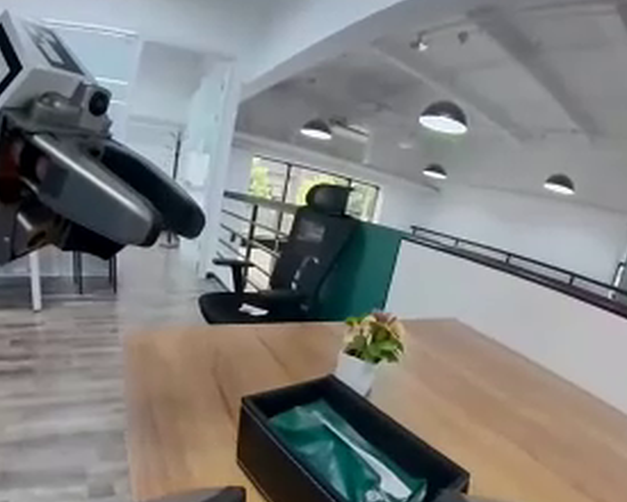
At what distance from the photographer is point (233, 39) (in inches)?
137.84

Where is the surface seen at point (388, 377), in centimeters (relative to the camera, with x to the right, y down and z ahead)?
(14.5, 24.3, 62.5)

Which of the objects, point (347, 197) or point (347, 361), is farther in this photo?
point (347, 197)

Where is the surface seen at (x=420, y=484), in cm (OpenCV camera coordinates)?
(9.7, 21.2, 25.8)

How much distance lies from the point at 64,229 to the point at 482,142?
7.14 meters

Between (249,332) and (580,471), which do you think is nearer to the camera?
(580,471)

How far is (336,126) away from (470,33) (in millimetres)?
2812

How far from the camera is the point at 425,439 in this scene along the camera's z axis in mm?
444

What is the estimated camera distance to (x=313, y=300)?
72.28 inches

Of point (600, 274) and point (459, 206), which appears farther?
point (459, 206)

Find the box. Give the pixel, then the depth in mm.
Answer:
(349, 489), 240 mm

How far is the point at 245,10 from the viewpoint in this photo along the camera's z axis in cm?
341.9

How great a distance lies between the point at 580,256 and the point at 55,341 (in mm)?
6825

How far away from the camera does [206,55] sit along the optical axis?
3.61m

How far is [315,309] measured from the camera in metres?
1.89

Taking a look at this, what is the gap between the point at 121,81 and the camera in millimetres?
3207

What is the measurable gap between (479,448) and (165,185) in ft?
1.75

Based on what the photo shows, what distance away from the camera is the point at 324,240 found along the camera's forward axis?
1.88 m
